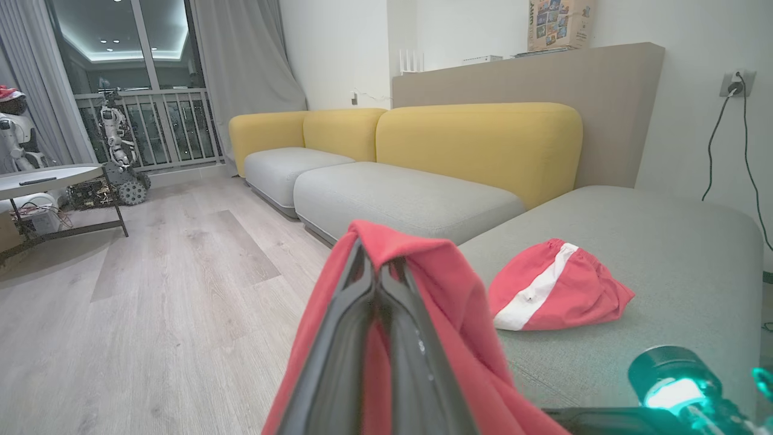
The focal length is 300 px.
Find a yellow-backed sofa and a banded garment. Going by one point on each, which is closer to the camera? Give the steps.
Yellow-backed sofa: at (476, 145), depth ≈ 136.3 cm
Banded garment: at (553, 296), depth ≈ 45.9 cm
Comparison: 45.9 < 136.3
Closer: banded garment
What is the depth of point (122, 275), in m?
1.37
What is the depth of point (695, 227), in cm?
77.1
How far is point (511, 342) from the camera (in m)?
0.45
